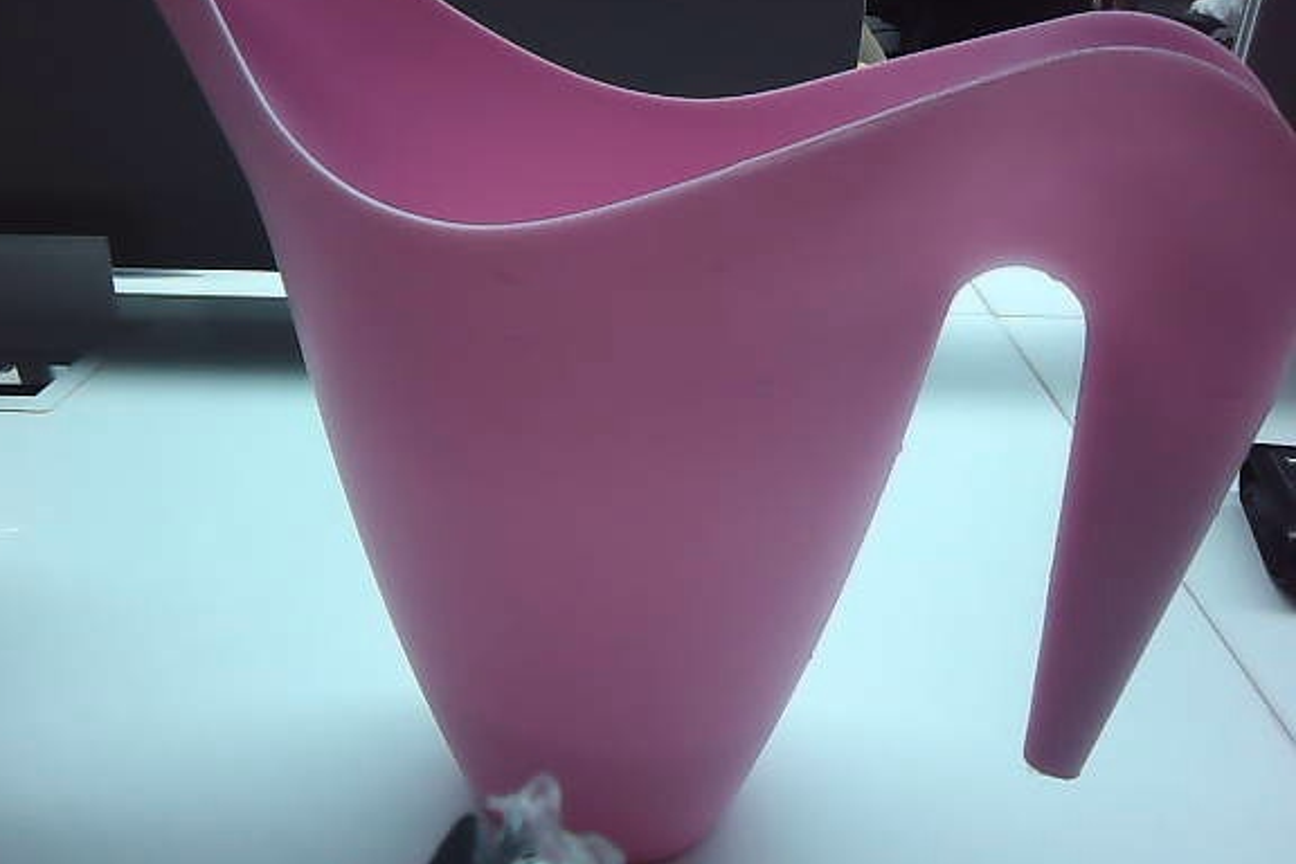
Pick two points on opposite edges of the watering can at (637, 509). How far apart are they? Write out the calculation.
Actual size ≈ 18.3 cm
Opposite edges: (592, 829), (695, 101)
Size in the image = √((695 - 592)² + (829 - 101)²) = 735 px
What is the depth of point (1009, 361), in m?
0.567
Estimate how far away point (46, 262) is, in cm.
58.9
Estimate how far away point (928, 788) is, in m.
0.301
